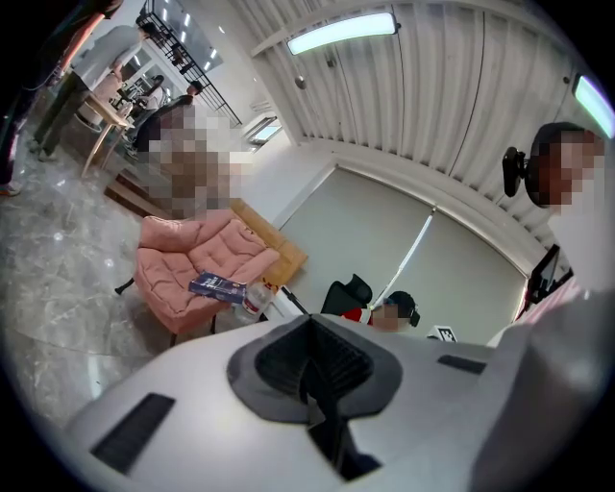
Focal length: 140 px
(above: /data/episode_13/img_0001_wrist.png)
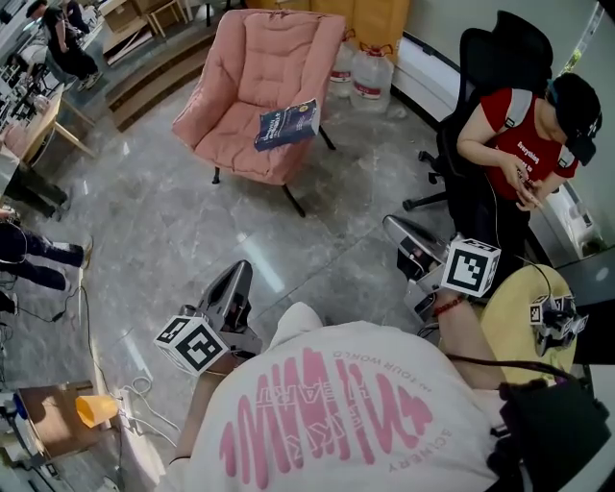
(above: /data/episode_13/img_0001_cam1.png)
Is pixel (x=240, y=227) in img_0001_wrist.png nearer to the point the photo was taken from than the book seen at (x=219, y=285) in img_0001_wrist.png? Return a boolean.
False
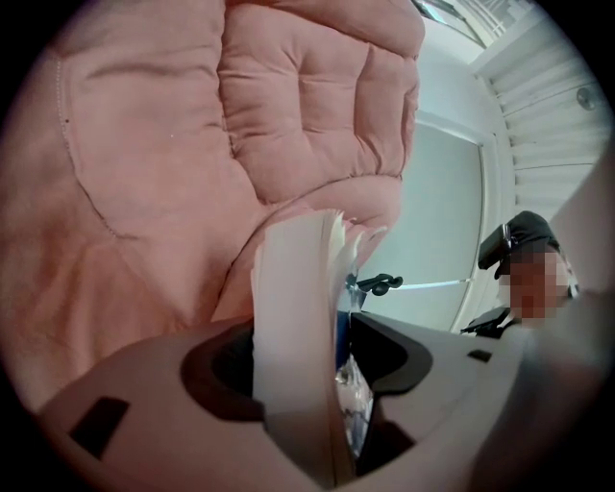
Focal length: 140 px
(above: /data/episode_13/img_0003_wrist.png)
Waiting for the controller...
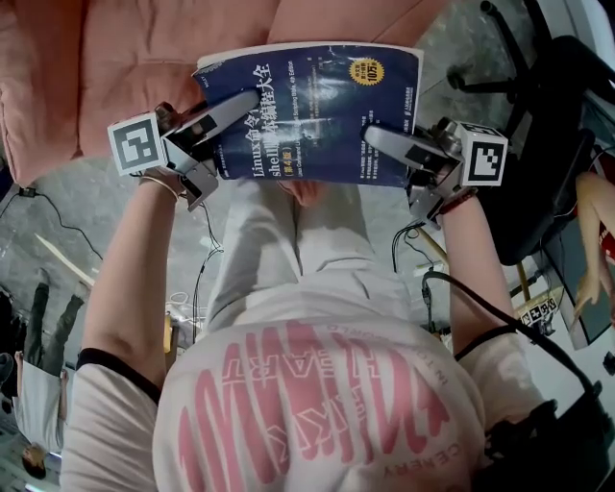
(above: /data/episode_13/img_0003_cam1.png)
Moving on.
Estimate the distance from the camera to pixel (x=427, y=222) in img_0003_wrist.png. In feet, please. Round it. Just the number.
4
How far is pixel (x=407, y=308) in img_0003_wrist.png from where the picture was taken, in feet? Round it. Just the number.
4
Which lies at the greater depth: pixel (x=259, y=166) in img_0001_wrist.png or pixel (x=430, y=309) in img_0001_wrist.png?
pixel (x=259, y=166) in img_0001_wrist.png
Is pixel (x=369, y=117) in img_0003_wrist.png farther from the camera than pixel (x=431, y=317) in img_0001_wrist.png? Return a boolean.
False
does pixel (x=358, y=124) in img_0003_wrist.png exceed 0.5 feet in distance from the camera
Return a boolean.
True
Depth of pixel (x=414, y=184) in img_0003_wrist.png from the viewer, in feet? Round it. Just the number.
4
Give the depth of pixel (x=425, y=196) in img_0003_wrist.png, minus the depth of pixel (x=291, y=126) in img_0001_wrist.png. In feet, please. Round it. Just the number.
-4
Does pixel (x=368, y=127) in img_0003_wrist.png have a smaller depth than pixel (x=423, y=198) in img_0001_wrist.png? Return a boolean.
True
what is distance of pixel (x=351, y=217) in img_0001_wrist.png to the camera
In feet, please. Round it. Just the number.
6
